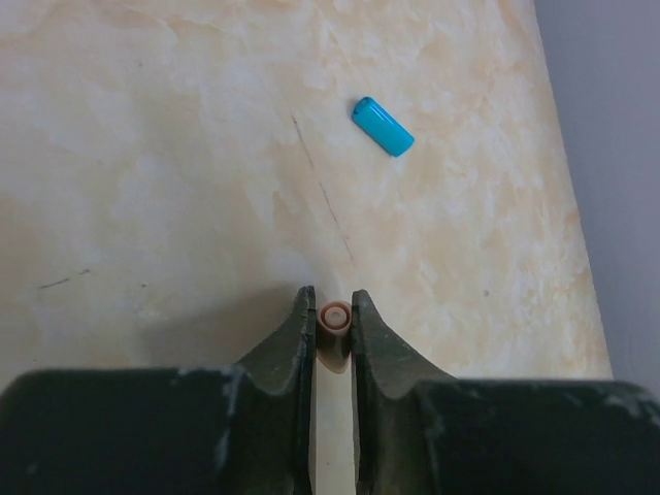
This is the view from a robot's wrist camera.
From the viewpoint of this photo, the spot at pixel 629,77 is 13.1 in away.
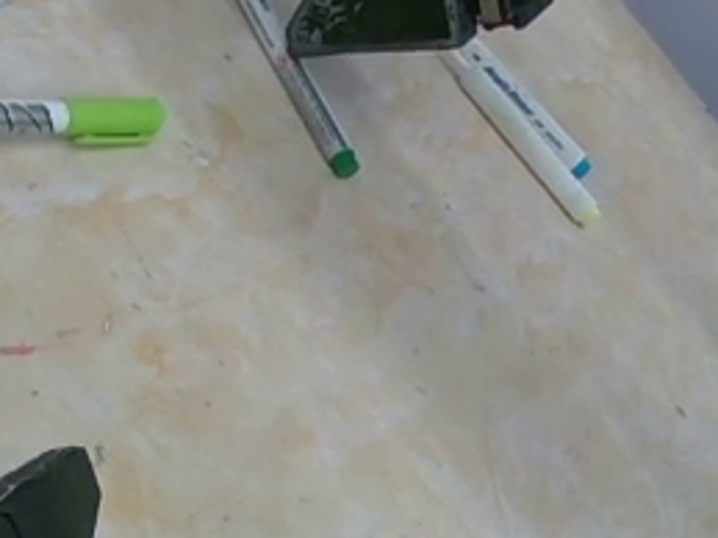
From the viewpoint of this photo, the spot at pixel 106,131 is 13.7 in away.
